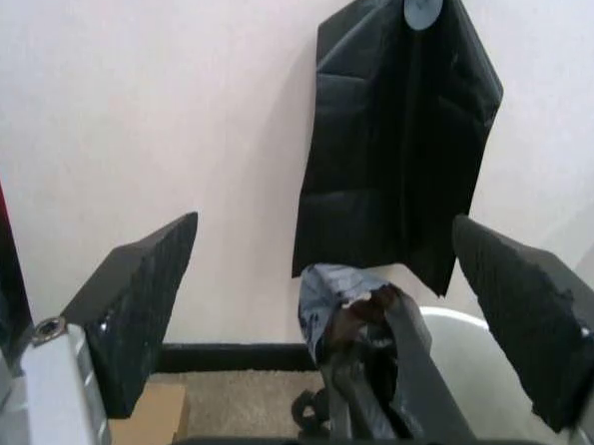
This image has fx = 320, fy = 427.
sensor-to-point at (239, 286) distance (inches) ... 24
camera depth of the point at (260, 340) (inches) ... 26
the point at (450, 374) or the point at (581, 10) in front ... point at (450, 374)
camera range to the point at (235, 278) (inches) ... 23
